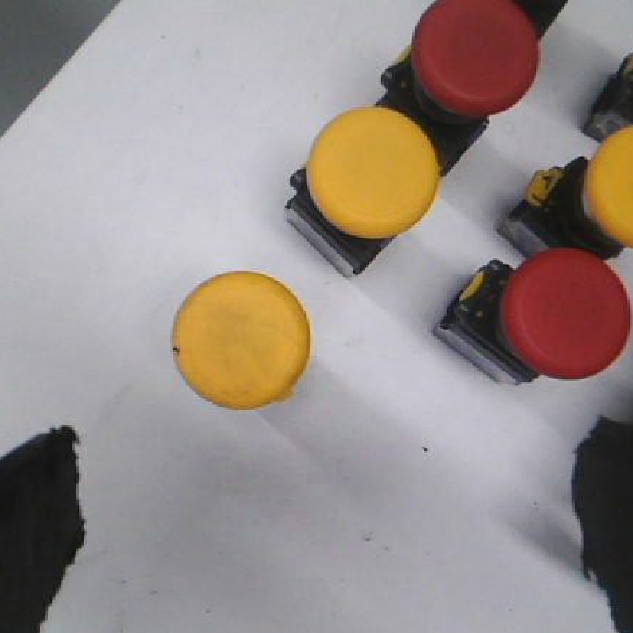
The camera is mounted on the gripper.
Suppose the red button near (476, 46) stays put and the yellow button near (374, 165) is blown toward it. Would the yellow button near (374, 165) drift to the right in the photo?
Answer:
yes
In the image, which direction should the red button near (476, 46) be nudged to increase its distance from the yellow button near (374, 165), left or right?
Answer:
right
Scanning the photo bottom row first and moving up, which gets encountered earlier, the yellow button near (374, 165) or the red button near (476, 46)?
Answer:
the yellow button
